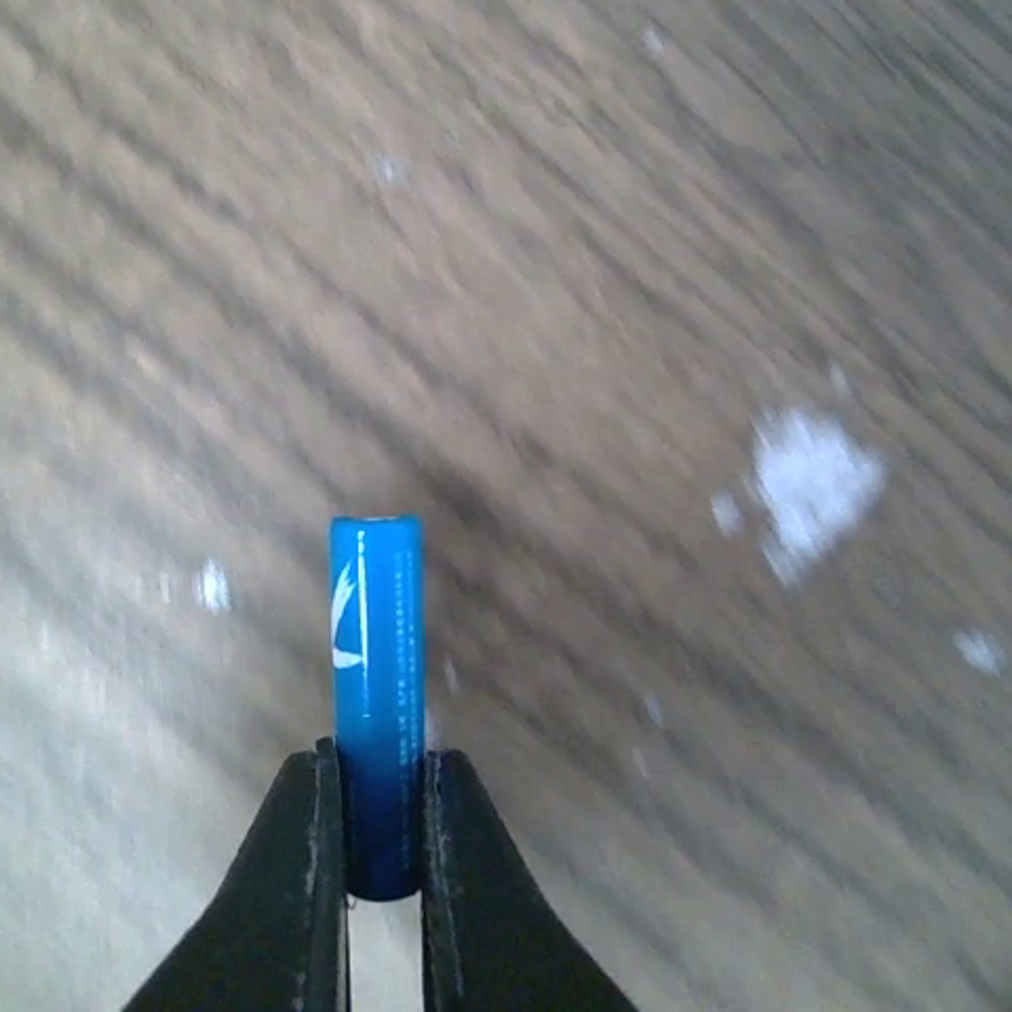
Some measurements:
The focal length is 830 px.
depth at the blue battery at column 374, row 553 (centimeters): 8.8
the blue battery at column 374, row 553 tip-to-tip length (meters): 0.042
